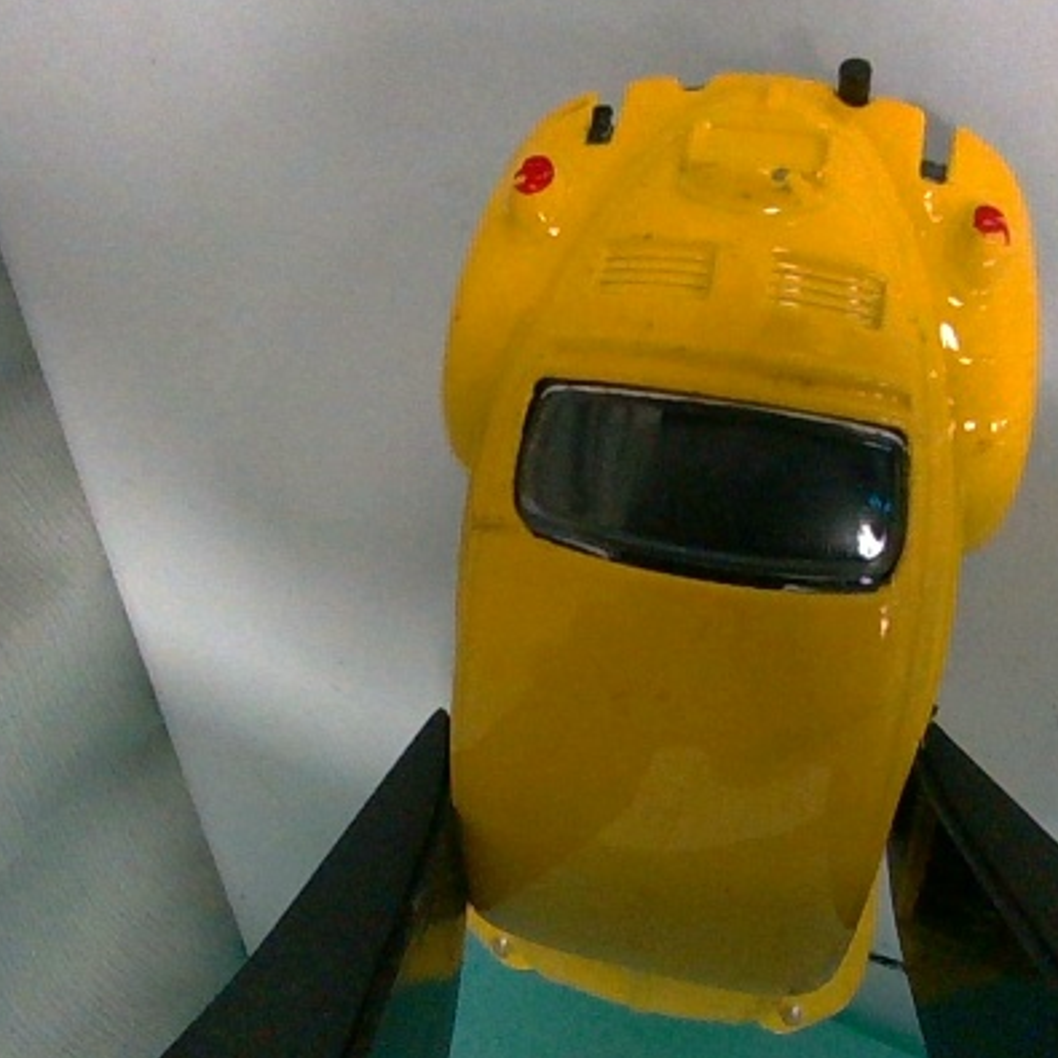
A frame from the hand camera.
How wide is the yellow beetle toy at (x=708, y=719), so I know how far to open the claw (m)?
0.035 m.

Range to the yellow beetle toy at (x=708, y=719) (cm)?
7.5 cm.

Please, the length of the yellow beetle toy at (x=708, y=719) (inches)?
3.0 in.

